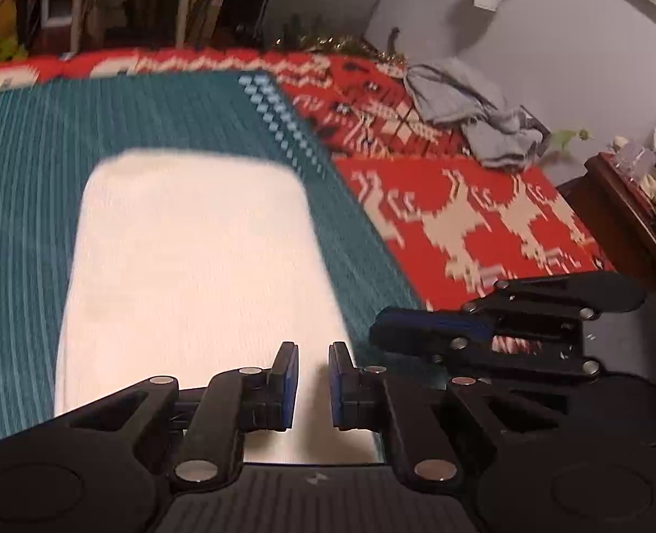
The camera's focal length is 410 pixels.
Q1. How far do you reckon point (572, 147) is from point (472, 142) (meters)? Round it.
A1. 0.89 meters

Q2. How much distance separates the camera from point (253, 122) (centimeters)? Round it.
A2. 35 centimeters

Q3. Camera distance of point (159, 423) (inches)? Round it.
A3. 3 inches

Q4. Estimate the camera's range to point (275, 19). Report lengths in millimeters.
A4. 1412 millimeters

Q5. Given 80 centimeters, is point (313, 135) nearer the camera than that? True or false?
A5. True

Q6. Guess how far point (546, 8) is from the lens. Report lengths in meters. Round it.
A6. 1.00 meters

